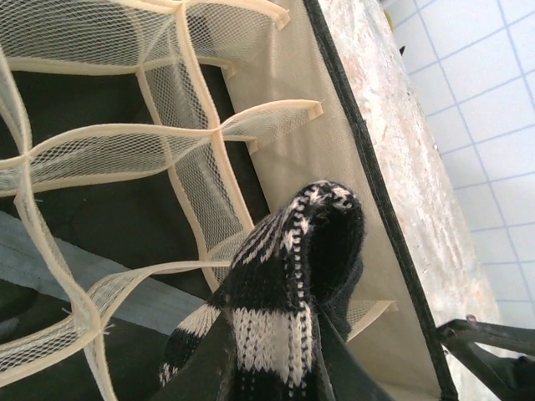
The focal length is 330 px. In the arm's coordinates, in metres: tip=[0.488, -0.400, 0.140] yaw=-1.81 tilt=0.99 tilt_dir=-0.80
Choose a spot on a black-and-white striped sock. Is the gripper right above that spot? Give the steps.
Black-and-white striped sock: at (288, 276)
Spot straight below the gripper: (271, 314)
Offset right in the image ~ -0.021 m (measured in the arm's xy plane; from this camera angle, the point appears right of the landing spot)
Offset up in the image ~ 0.007 m
Image right, in the arm's axes = (cos(yaw), sin(yaw)) = (cos(-1.81), sin(-1.81)) = (-0.237, -0.972)
Image up, in the arm's axes = (-sin(yaw), cos(yaw)) = (0.972, -0.237)
Move = offset right * image right + offset up * image up = -0.021 * (-0.237, -0.972) + 0.007 * (0.972, -0.237) = (0.012, 0.019) m
Target = tip + move = (0.488, -0.400) + (0.012, 0.019) = (0.500, -0.381) m
Length of the move = sqrt(0.012**2 + 0.019**2) = 0.022 m
Lined up (within 0.02 m)? 0.022 >= 0.02, so no
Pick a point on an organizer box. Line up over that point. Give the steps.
Organizer box: at (292, 75)
Spot straight below the gripper: (271, 314)
Offset right in the image ~ 0.060 m
Offset up in the image ~ 0.144 m
Image right, in the arm's axes = (cos(yaw), sin(yaw)) = (cos(-1.81), sin(-1.81)) = (-0.237, -0.972)
Image up, in the arm's axes = (-sin(yaw), cos(yaw)) = (0.972, -0.237)
Move = offset right * image right + offset up * image up = 0.060 * (-0.237, -0.972) + 0.144 * (0.972, -0.237) = (0.126, -0.092) m
Target = tip + move = (0.488, -0.400) + (0.126, -0.092) = (0.614, -0.492) m
Length of the move = sqrt(0.126**2 + (-0.092)**2) = 0.156 m
Lined up to begin with (within 0.02 m)? 0.156 >= 0.02, so no
